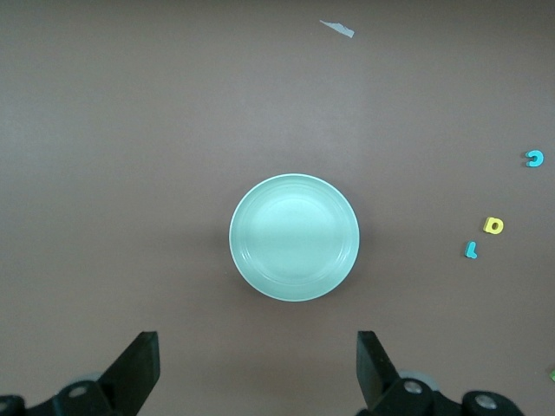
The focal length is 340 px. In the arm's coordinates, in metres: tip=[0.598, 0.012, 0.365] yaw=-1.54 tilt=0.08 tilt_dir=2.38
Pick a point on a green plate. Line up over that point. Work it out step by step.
Green plate: pixel (293, 229)
Spot straight below the gripper: (286, 218)
Gap right in the image ≈ 0.010 m
Gap up in the image ≈ -0.017 m
Image right, in the arm's axes = (cos(yaw), sin(yaw)) = (cos(-1.54), sin(-1.54)) = (0.031, -1.000)
Image up, in the arm's axes = (-sin(yaw), cos(yaw)) = (1.000, 0.031)
Move = gap right × image right + gap up × image up = 0.010 × (0.031, -1.000) + (-0.017) × (1.000, 0.031) = (-0.017, -0.011) m
Goal = tip + move = (0.598, 0.012) + (-0.017, -0.011) = (0.581, 0.001) m
Length of the move = √((-0.017)² + (-0.011)²) = 0.02025 m
Lined up before moving (within 0.02 m)? 0.02025 ≥ 0.02, so no
